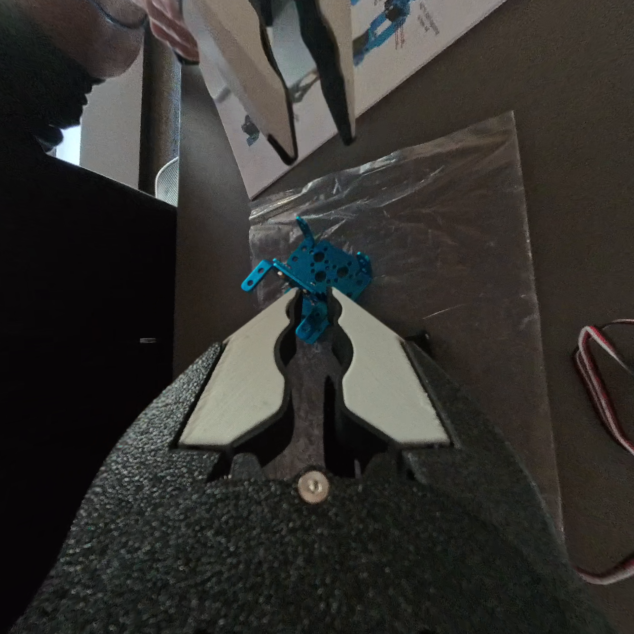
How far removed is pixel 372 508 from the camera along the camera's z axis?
1.91 inches

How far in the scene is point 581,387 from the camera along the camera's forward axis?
0.407 feet

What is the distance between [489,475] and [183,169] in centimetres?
31.1

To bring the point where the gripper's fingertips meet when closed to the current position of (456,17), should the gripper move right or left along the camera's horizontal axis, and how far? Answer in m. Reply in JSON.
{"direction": "right", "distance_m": 0.081}

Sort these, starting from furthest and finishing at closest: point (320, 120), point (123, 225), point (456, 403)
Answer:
point (123, 225) > point (320, 120) > point (456, 403)

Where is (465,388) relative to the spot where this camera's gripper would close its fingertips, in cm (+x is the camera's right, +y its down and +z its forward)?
(8.1, 5.4, -0.8)

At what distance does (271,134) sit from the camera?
121 mm

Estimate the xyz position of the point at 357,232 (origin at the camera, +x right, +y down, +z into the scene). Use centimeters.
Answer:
(2.6, -5.6, 17.6)

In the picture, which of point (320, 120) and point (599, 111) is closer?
point (599, 111)

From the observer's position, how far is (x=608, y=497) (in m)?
0.12

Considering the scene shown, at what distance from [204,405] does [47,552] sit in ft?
0.91

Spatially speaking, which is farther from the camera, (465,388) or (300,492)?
(465,388)

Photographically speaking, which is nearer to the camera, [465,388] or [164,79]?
[465,388]

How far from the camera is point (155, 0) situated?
146mm

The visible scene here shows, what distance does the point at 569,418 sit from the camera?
12.5cm

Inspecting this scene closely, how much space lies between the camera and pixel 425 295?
155mm

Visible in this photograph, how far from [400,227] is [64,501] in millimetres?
330

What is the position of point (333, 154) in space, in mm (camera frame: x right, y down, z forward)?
(11, -113, 186)

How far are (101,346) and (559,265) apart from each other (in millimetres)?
329

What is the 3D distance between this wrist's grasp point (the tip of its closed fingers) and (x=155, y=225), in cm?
22.3

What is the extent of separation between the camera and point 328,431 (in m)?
0.18

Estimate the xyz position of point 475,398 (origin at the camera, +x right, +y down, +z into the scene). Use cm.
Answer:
(8.5, 4.3, 14.2)

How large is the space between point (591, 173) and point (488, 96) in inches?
2.64

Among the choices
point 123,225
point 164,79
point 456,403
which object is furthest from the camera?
point 164,79

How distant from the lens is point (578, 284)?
0.414ft

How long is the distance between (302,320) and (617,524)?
6.86 inches

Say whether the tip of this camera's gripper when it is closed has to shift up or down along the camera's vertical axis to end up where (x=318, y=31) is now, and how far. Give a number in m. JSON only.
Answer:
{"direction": "up", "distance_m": 0.115}
